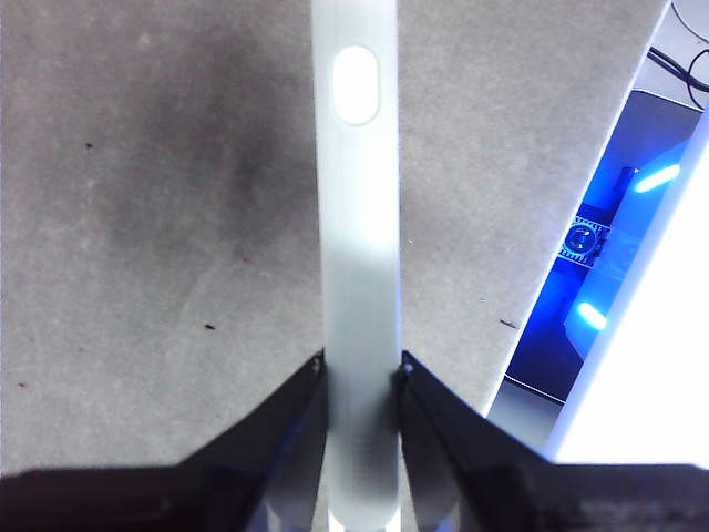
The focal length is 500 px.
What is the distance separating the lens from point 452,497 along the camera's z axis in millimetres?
82

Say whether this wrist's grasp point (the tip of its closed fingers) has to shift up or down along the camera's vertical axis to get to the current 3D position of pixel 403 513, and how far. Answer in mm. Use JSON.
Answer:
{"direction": "down", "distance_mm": 104}

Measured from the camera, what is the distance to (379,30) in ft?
0.345

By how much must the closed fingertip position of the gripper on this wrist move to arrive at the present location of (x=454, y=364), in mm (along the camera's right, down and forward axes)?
(48, 23, 127)

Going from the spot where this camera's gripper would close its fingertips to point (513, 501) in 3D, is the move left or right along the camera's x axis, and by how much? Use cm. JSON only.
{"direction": "right", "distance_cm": 1.7}

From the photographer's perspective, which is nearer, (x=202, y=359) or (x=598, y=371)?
(x=598, y=371)

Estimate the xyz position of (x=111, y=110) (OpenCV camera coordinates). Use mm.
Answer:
(-139, -87, 279)

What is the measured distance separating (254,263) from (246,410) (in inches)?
3.23

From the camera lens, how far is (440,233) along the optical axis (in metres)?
0.257

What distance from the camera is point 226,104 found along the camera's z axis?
10.61 inches

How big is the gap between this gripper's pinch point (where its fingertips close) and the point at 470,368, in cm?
14.0

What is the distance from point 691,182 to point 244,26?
0.234m

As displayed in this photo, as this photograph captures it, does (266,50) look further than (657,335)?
Yes

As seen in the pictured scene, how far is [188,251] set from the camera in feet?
0.911

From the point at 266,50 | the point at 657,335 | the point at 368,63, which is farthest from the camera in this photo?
the point at 266,50

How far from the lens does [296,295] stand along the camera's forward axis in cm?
27.0

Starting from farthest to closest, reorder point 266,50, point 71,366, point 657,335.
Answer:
point 71,366
point 266,50
point 657,335

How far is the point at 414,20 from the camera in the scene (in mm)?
253

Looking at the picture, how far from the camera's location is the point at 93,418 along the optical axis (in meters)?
0.293

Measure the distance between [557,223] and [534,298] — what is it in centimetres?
3.9

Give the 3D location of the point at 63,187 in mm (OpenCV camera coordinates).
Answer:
(-169, -45, 286)

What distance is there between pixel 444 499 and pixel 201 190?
0.229m

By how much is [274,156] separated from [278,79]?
0.040m

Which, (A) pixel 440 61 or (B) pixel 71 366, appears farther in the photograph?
(B) pixel 71 366

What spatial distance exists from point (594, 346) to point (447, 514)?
20.4cm

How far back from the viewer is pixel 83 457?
0.296 m

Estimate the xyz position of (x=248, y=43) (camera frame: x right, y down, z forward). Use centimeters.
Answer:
(-6.0, -11.8, 26.6)
